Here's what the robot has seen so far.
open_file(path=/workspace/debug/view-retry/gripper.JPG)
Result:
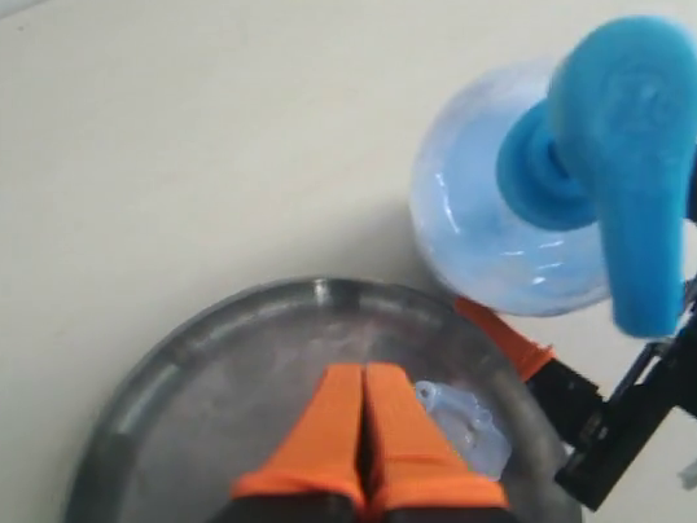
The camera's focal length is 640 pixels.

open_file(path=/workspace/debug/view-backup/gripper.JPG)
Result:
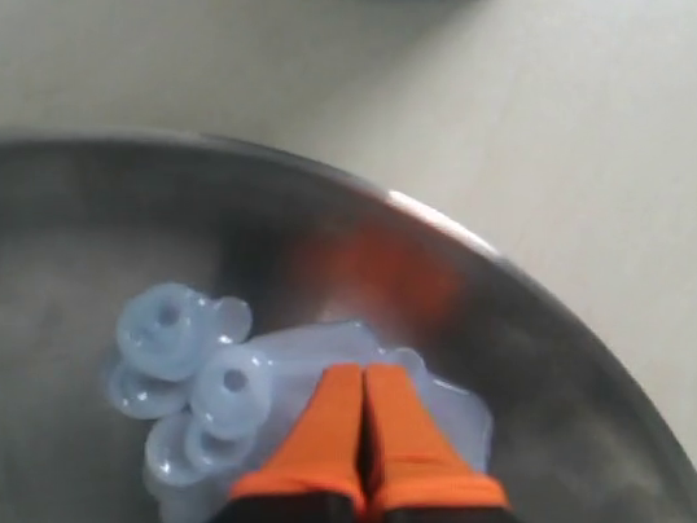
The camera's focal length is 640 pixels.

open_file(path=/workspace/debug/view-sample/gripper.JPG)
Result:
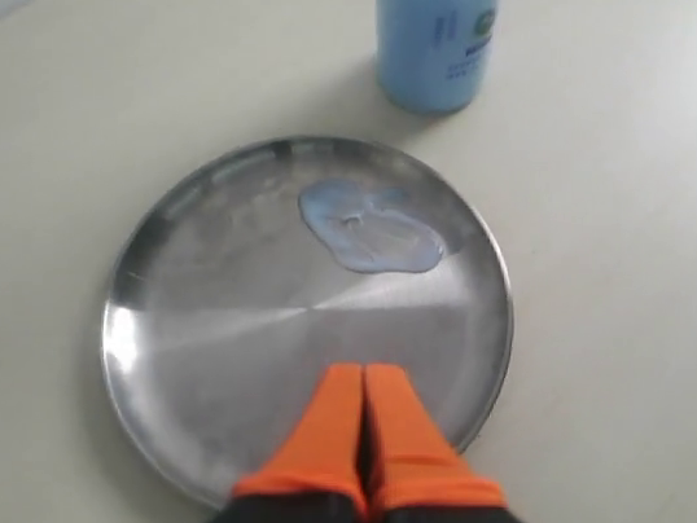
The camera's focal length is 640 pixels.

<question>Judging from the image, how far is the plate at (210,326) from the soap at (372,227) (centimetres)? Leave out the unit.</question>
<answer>12.9</answer>
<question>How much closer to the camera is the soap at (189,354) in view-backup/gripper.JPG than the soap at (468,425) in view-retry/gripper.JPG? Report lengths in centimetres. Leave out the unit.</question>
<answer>23.5</answer>
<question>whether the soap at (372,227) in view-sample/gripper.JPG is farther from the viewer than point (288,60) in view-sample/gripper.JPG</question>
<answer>no</answer>
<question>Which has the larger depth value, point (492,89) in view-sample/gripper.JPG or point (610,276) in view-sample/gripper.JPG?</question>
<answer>point (492,89) in view-sample/gripper.JPG</answer>
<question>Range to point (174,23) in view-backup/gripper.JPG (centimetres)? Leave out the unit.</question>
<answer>14.4</answer>
